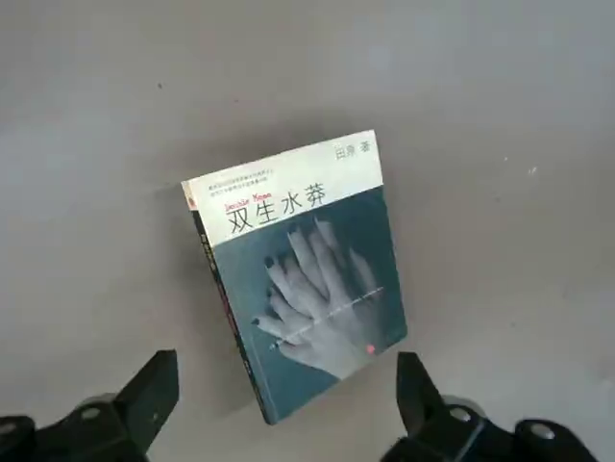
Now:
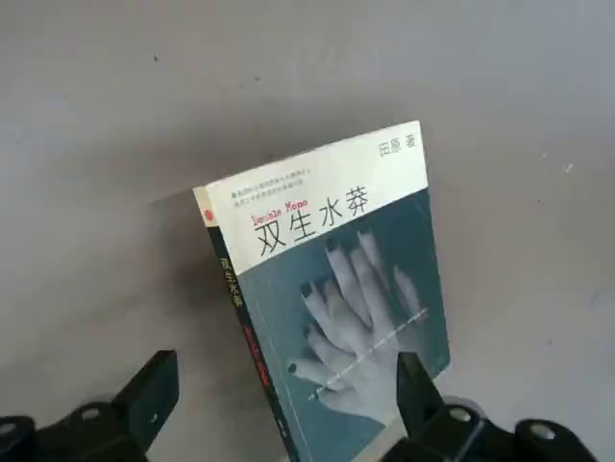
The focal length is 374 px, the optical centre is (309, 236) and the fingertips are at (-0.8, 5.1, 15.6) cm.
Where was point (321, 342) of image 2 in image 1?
[282, 304]
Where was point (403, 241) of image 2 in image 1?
[358, 228]
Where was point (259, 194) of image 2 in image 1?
[231, 188]
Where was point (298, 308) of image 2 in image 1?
[261, 276]
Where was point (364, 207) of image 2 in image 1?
[322, 200]
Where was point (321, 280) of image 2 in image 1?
[282, 256]
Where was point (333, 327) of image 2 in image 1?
[293, 294]
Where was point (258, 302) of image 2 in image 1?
[228, 268]
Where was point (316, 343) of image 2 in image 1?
[277, 305]
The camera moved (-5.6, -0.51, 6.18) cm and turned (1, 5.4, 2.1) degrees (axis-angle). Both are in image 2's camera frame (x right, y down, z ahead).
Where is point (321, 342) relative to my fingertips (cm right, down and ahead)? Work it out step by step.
Match in image 1: (282, 304)
Lens distortion: small
Corrected for the turn = (282, 304) rotated by (-1, -5.4, -2.1) degrees = (249, 313)
Shift in x = 249 − 321 = -72 px
Pixels from centre = 249 − 309 = -60 px
Depth = (focal length × move right − pixels from centre × move ahead) / shift = (374 × (-5.6) − (-60) × 6.18) / (-72) = (-2094.4 − (-370.8)) / (-72) = -1723.6 / (-72) = 23.9 cm
Right of the camera = (x − centre x) × depth / focal length = (321 − 309) × 23.9 / 374 = 0.8 cm
Down from the camera = (y − centre y) × depth / focal length = (342 − 236) × 23.9 / 374 = 6.8 cm
From the fingertips = (right, down, depth) − fingertips = (0.8, 6.8, 23.9) − (-0.8, 5.1, 15.6) = (1.6, 1.7, 8.3) cm
If I closed now, would that point be between the fingertips? no
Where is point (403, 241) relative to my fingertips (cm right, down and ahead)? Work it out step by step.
Match in image 1: (358, 228)
Lens distortion: small
Corrected for the turn = (358, 228) rotated by (-1, -5.4, -2.1) degrees = (322, 233)
Shift in x = 322 − 403 = -81 px
Pixels from centre = 322 − 309 = 13 px
Depth = (focal length × move right − pixels from centre × move ahead) / shift = (374 × (-5.6) − 13 × 6.18) / (-81) = (-2094.4 − 80.34) / (-81) = -2174.74 / (-81) = 26.8 cm
Right of the camera = (x − centre x) × depth / focal length = (403 − 309) × 26.8 / 374 = 6.7 cm
Down from the camera = (y − centre y) × depth / focal length = (241 − 236) × 26.8 / 374 = 0.4 cm
From the fingertips = (right, down, depth) − fingertips = (6.7, 0.4, 26.8) − (-0.8, 5.1, 15.6) = (7.5, -4.7, 11.2) cm
If I closed now, would that point be between the fingertips? no
